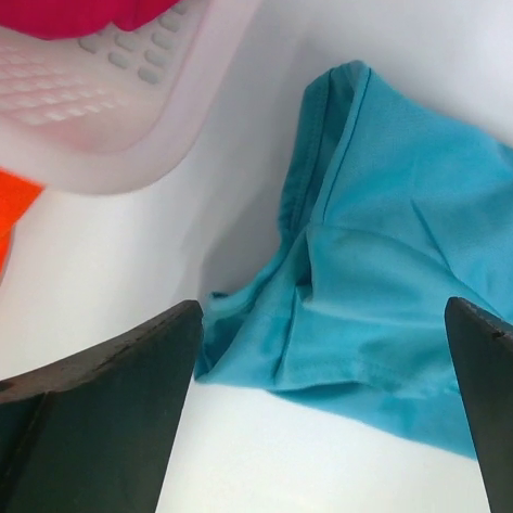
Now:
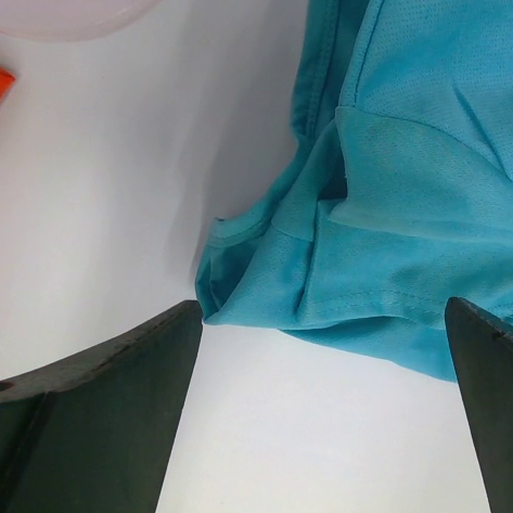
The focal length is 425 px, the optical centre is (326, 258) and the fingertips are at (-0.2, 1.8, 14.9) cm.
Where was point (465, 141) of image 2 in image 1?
[418, 248]
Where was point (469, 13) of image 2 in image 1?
[420, 148]
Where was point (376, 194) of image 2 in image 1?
[341, 289]
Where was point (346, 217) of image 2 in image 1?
[316, 306]
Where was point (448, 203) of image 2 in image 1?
[403, 297]
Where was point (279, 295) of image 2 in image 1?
[260, 363]
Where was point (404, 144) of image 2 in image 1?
[363, 252]
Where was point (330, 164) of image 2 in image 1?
[306, 259]
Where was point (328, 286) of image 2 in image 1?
[302, 356]
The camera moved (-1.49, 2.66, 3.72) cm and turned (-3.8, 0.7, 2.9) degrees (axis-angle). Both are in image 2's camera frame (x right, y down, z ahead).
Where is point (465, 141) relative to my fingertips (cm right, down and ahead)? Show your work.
In image 1: (418, 248)
Lens distortion: small
Without the rotation = (418, 248) rotated by (3.8, -0.7, -2.9) degrees = (412, 215)
Disparity in y = 215 - 141 = 74 px
Pixels from centre = 215 - 258 = -43 px
Depth = (focal length * move down - pixels from centre * move ahead) / disparity = (425 * 2.66 - (-43) * 3.72) / 74 = (1130.5 - (-159.96)) / 74 = 1290.46 / 74 = 17.4 cm
Right of the camera = (x - centre x) * depth / focal length = (465 - 326) * 17.4 / 425 = 5.7 cm
Down from the camera = (y - centre y) * depth / focal length = (141 - 258) * 17.4 / 425 = -4.8 cm
From the fingertips = (right, down, depth) - fingertips = (5.7, -4.8, 17.4) - (-0.2, 1.8, 14.9) = (5.9, -6.6, 2.5) cm
Between the fingers? no
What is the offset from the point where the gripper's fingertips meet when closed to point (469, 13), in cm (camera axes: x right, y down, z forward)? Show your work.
In image 1: (420, 148)
Lens distortion: small
Without the rotation = (420, 148) rotated by (3.8, -0.7, -2.9) degrees = (410, 113)
Disparity in y = 113 - 13 = 100 px
Pixels from centre = 113 - 258 = -145 px
Depth = (focal length * move down - pixels from centre * move ahead) / disparity = (425 * 2.66 - (-145) * 3.72) / 100 = (1130.5 - (-539.4)) / 100 = 1669.9 / 100 = 16.7 cm
Right of the camera = (x - centre x) * depth / focal length = (469 - 326) * 16.7 / 425 = 5.6 cm
Down from the camera = (y - centre y) * depth / focal length = (13 - 258) * 16.7 / 425 = -9.6 cm
From the fingertips = (right, down, depth) - fingertips = (5.6, -9.6, 16.7) - (-0.2, 1.8, 14.9) = (5.8, -11.4, 1.8) cm
Between the fingers? no
